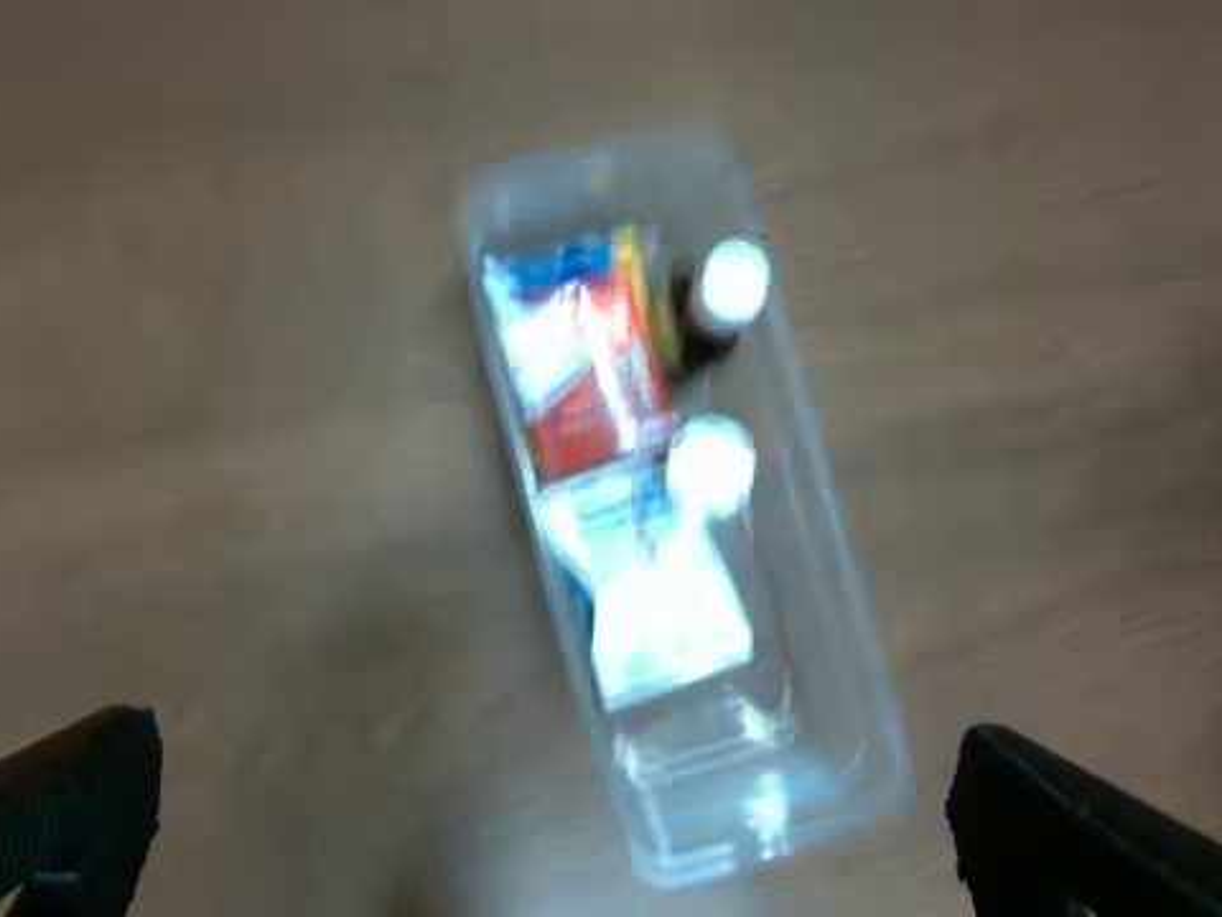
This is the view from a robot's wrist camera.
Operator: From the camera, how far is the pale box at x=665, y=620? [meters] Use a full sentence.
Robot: The depth of the pale box at x=665, y=620 is 0.44 m.
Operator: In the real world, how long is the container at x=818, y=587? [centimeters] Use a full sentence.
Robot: The true length of the container at x=818, y=587, not its pixel size, is 41 cm.
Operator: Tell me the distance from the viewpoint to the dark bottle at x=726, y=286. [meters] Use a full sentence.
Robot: The camera is separated from the dark bottle at x=726, y=286 by 0.35 m.
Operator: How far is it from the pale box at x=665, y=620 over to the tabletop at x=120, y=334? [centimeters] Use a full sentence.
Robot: distance from the pale box at x=665, y=620 to the tabletop at x=120, y=334 is roughly 34 cm
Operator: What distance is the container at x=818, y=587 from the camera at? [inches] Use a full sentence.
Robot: The camera sees the container at x=818, y=587 at a depth of 18 in.
